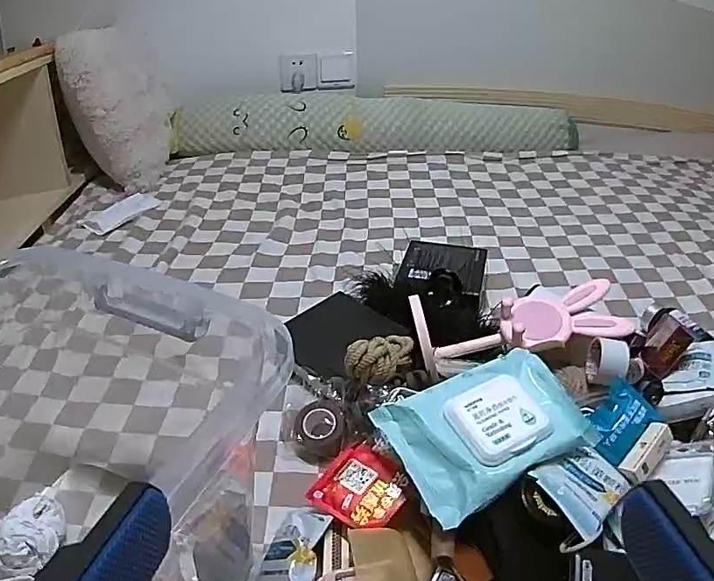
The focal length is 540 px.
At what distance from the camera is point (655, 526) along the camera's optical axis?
8.5 centimetres

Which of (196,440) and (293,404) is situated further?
(293,404)

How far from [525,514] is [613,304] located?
1.293 feet

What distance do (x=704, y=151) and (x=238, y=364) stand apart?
132.3cm

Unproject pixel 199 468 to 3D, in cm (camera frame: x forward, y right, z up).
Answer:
(22.2, -7.1, -7.7)

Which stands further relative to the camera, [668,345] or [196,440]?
[668,345]

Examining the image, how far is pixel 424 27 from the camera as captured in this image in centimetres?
111.6

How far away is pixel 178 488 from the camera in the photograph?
211mm

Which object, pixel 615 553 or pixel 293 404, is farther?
pixel 293 404

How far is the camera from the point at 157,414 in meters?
0.504

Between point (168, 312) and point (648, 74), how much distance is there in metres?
1.316

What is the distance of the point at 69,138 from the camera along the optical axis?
36.74 inches

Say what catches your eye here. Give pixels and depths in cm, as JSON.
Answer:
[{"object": "wipes pack", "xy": [476, 432], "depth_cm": 36.7}]

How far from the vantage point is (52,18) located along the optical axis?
1.038 m

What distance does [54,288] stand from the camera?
36.6 centimetres

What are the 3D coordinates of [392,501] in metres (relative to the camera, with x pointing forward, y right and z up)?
(0.369, 0.024, -0.152)

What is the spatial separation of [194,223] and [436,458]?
0.616 metres

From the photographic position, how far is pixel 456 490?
1.143 ft
